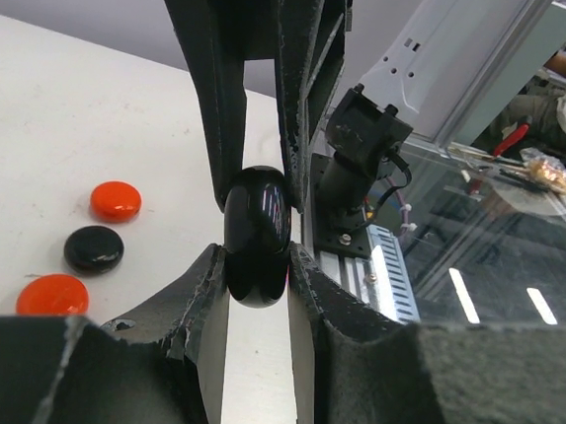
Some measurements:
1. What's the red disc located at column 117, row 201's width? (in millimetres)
Something like 48 millimetres.
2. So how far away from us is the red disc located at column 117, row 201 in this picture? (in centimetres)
The depth is 38.0 centimetres.
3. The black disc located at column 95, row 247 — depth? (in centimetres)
Somewhere near 33.1 centimetres.
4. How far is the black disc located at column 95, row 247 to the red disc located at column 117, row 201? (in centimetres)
Approximately 6.3 centimetres.
